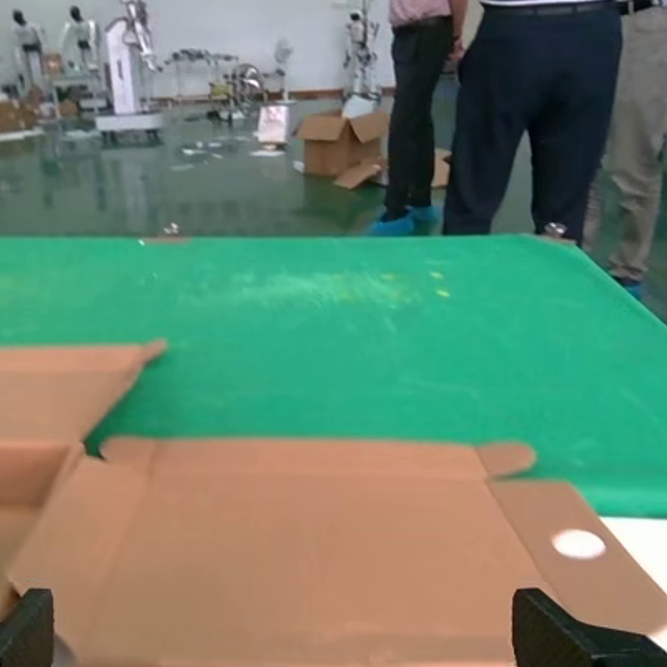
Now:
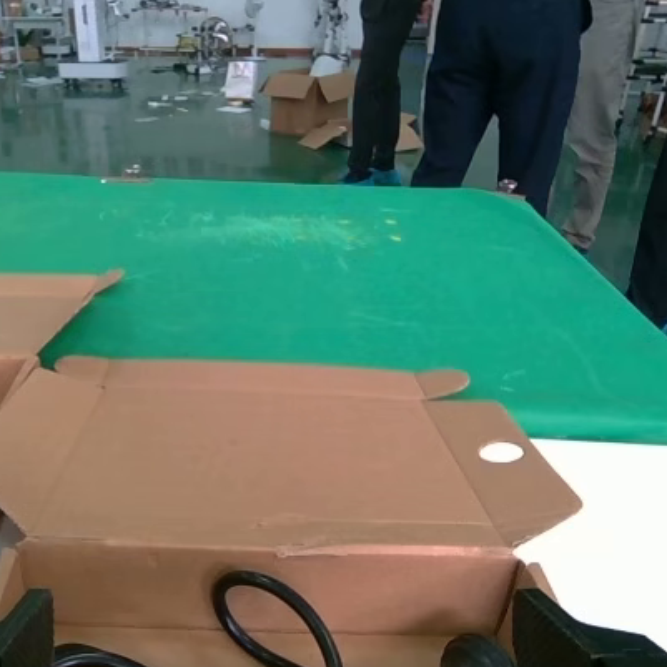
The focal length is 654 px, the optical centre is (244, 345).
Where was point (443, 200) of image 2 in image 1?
[489, 249]
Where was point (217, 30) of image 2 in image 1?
[248, 77]
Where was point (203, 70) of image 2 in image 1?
[236, 116]
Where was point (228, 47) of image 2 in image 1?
[259, 92]
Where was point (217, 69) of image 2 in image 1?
[249, 114]
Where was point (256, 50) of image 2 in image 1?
[287, 94]
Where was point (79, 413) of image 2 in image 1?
[126, 507]
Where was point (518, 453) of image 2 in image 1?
[598, 546]
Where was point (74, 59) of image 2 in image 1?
[110, 111]
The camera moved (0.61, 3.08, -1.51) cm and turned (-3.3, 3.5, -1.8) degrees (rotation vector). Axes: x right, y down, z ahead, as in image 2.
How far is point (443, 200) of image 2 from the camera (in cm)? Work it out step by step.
In image 1: (489, 249)
Lens distortion: small
Without the rotation = (489, 249) rotated by (3.3, -3.5, 1.8) degrees = (450, 220)
Parallax in y = 220 - 200 = 20 px
Pixels from centre = 220 - 345 = -125 px
Depth = (focal length * move down - pixels from centre * move ahead) / parallax = (654 * 3.08 - (-125) * (-1.51)) / 20 = (2014.32 - 188.75) / 20 = 1825.57 / 20 = 91.3 cm
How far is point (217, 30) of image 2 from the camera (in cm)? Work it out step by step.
In image 1: (248, 77)
Lens distortion: small
Without the rotation = (248, 77) rotated by (3.3, -3.5, 1.8) degrees = (217, 31)
Parallax in y = 31 - 30 = 1 px, too small to triangulate
Depth ≈ 627.9 cm
